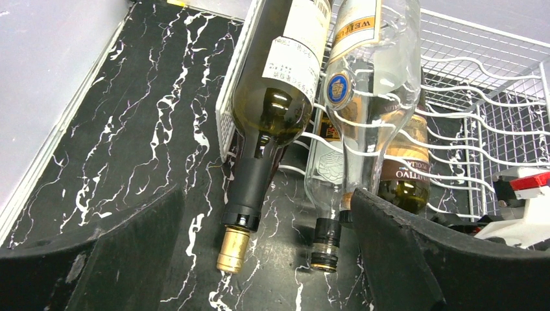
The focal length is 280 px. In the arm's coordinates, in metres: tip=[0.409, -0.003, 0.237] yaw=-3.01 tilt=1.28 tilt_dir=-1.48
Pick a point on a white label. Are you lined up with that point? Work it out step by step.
White label: pixel (292, 67)
Where the gripper would land if lowered vertically: (254, 216)
Offset right in the picture ≈ 0.027 m
Offset up in the picture ≈ 0.119 m
Picture right, in the arm's axes = (cos(yaw), sin(yaw)) = (cos(-3.01), sin(-3.01)) = (-0.991, -0.131)
Picture up, in the arm's axes = (-sin(yaw), cos(yaw)) = (0.131, -0.991)
Move = offset right × picture right + offset up × picture up = 0.027 × (-0.991, -0.131) + 0.119 × (0.131, -0.991) = (-0.011, -0.121) m
New position = tip + move = (0.409, -0.003) + (-0.011, -0.121) = (0.398, -0.124) m
Length of the move = √((-0.011)² + (-0.121)²) = 0.121 m
Lined up (within 0.02 m)? 0.121 ≥ 0.02, so no
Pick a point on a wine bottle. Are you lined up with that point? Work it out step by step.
Wine bottle: pixel (274, 94)
Where the gripper would land if lowered vertically: (254, 216)
Offset right in the picture ≈ 0.012 m
Offset up in the picture ≈ 0.096 m
Picture right, in the arm's axes = (cos(yaw), sin(yaw)) = (cos(-3.01), sin(-3.01)) = (-0.991, -0.131)
Picture up, in the arm's axes = (-sin(yaw), cos(yaw)) = (0.131, -0.991)
Move = offset right × picture right + offset up × picture up = 0.012 × (-0.991, -0.131) + 0.096 × (0.131, -0.991) = (0.001, -0.097) m
New position = tip + move = (0.409, -0.003) + (0.001, -0.097) = (0.410, -0.100) m
Length of the move = √(0.001² + (-0.097)²) = 0.097 m
Lined up (within 0.02 m)? 0.097 ≥ 0.02, so no
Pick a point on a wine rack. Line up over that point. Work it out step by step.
Wine rack: pixel (486, 65)
Where the gripper would land if lowered vertically: (254, 216)
Offset right in the picture ≈ 0.315 m
Offset up in the picture ≈ 0.223 m
Picture right, in the arm's axes = (cos(yaw), sin(yaw)) = (cos(-3.01), sin(-3.01)) = (-0.991, -0.131)
Picture up, in the arm's axes = (-sin(yaw), cos(yaw)) = (0.131, -0.991)
Move = offset right × picture right + offset up × picture up = 0.315 × (-0.991, -0.131) + 0.223 × (0.131, -0.991) = (-0.283, -0.262) m
New position = tip + move = (0.409, -0.003) + (-0.283, -0.262) = (0.126, -0.265) m
Length of the move = √((-0.283)² + (-0.262)²) = 0.386 m
Already lined up (within 0.02 m)? 0.386 ≥ 0.02, so no
